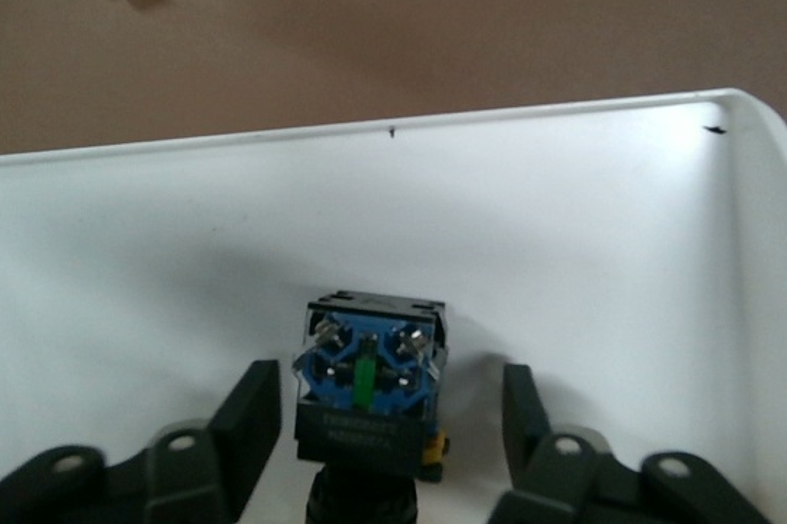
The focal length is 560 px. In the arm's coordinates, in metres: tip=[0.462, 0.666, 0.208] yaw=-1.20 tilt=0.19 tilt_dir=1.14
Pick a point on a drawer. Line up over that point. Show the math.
Drawer: at (573, 212)
Spot straight below the gripper: (394, 388)
Gap right in the picture ≈ 0.052 m
Gap up in the picture ≈ 0.052 m
Picture right, in the arm's axes = (cos(yaw), sin(yaw)) = (cos(-1.20), sin(-1.20)) = (0.362, -0.932)
Picture up, in the arm's axes = (-sin(yaw), cos(yaw)) = (0.932, 0.362)
Move = gap right · picture right + gap up · picture up = 0.052 · (0.362, -0.932) + 0.052 · (0.932, 0.362) = (0.067, -0.030) m
New position = tip + move = (0.462, 0.666) + (0.067, -0.030) = (0.529, 0.636) m
Distance to move = √(0.067² + (-0.030)²) = 0.073 m
Lined up before the move (within 0.02 m)? 0.073 ≥ 0.02, so no
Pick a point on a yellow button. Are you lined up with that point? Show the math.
Yellow button: at (368, 393)
Spot straight below the gripper: (394, 388)
Gap right in the picture ≈ -0.002 m
Gap up in the picture ≈ 0.007 m
Picture right, in the arm's axes = (cos(yaw), sin(yaw)) = (cos(-1.20), sin(-1.20)) = (0.362, -0.932)
Picture up, in the arm's axes = (-sin(yaw), cos(yaw)) = (0.932, 0.362)
Move = gap right · picture right + gap up · picture up = -0.002 · (0.362, -0.932) + 0.007 · (0.932, 0.362) = (0.006, 0.004) m
New position = tip + move = (0.462, 0.666) + (0.006, 0.004) = (0.468, 0.670) m
Distance to move = √(0.006² + 0.004²) = 0.007 m
Lined up (within 0.02 m)? 0.007 < 0.02, so yes
